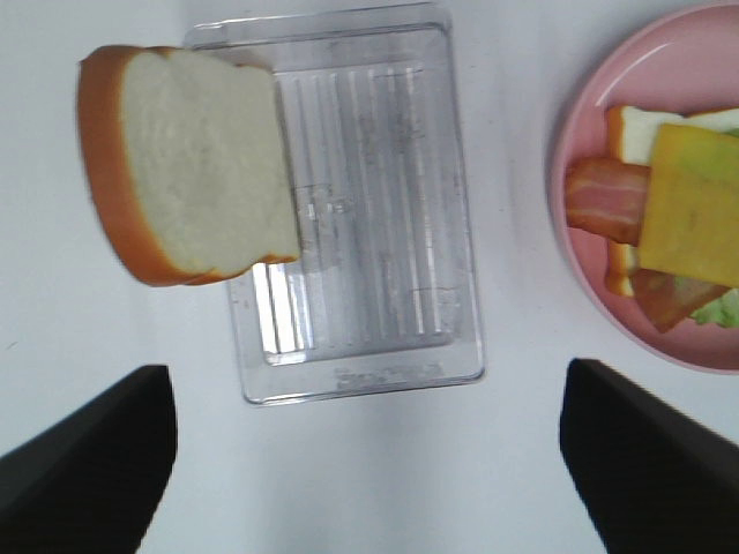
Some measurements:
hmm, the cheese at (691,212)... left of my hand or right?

right

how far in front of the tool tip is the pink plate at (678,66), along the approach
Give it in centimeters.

25.0

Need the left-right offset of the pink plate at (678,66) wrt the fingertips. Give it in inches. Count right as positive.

+7.3

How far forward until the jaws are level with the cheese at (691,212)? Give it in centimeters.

20.0

